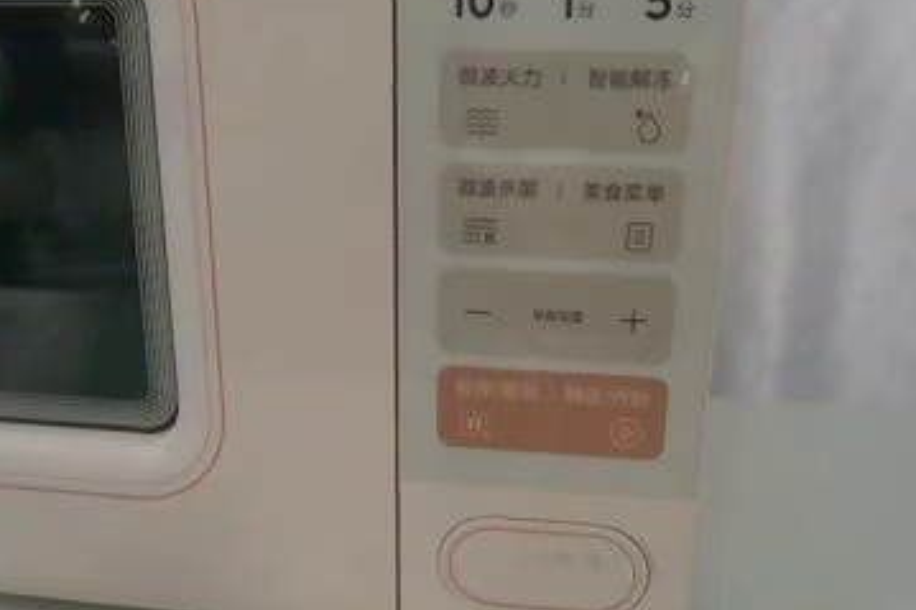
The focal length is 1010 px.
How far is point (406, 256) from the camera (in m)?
0.25
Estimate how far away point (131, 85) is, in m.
0.26
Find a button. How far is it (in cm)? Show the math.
Position in the image: (547, 567)
Endpoints: (437, 556), (645, 575)
Apparent size = √((645 - 437)² + (575 - 556)²) = 209 px
Real size ≈ 5.7 cm
Depth = focal length · real size / apparent size = 1010 · 5.7 / 209 = 27.5 cm
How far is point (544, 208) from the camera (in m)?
0.24
